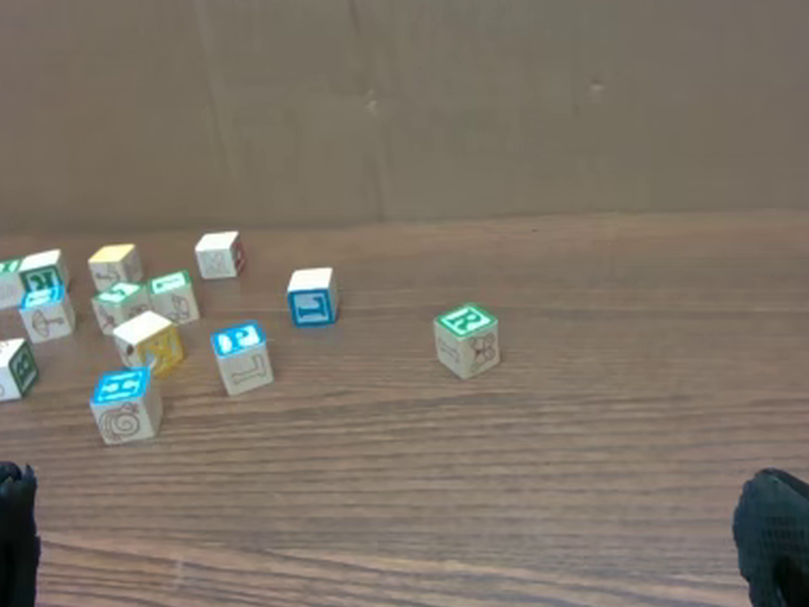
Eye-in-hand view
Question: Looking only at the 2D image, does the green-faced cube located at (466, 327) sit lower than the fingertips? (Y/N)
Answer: N

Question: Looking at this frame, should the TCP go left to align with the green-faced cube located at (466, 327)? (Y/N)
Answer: N

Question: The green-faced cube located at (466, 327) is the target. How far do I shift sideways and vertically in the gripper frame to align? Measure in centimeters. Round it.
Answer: right by 3 centimeters; down by 14 centimeters

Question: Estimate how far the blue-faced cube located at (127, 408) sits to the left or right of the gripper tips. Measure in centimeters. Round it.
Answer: left by 16 centimeters

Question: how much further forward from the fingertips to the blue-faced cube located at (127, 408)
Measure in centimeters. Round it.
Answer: approx. 25 centimeters

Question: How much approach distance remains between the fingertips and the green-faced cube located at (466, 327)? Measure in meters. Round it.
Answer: approx. 0.29 meters

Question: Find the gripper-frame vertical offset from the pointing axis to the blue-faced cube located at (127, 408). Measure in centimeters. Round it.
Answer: down by 17 centimeters

